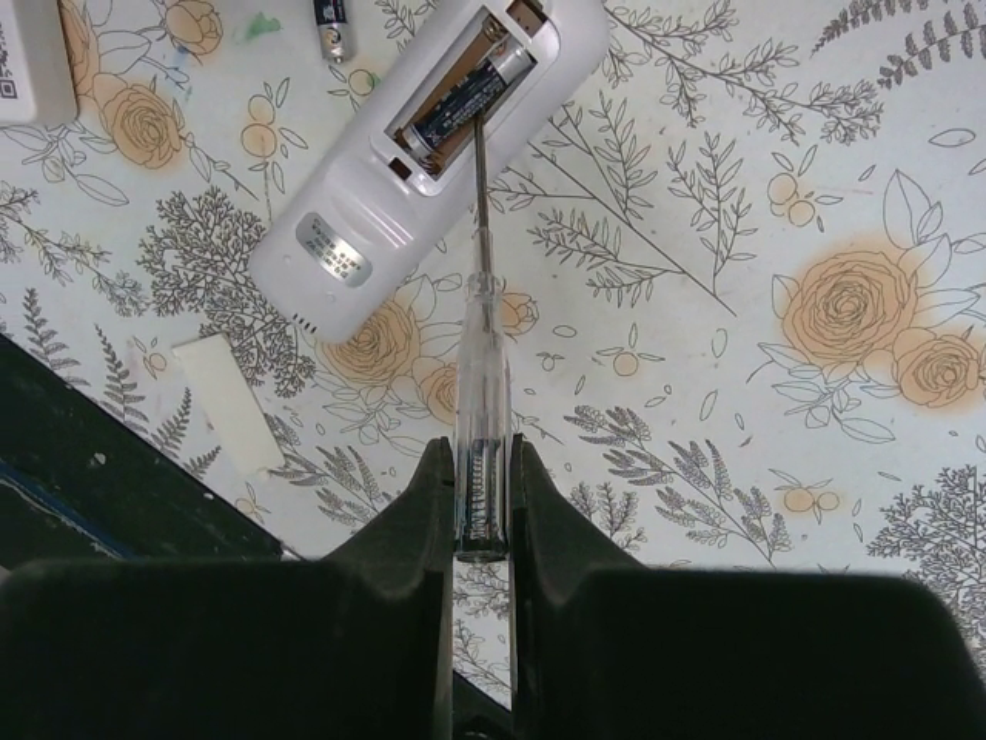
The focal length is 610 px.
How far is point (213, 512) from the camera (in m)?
0.277
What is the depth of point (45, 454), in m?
0.276
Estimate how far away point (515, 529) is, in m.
0.099
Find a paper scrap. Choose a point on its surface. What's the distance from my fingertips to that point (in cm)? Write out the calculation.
Where the fingertips would meet: pixel (487, 455), depth: about 14.9 cm
Paper scrap: pixel (231, 404), depth: about 24.9 cm
Forward = object depth - fingertip depth = 24.9 - 14.9 = 10.0 cm
Right of the fingertips: about -10.6 cm
Down from the fingertips: about -0.8 cm
Distance = sqrt(forward^2 + right^2 + down^2) = sqrt(10.0^2 + (-10.6)^2 + (-0.8)^2) = 14.6 cm
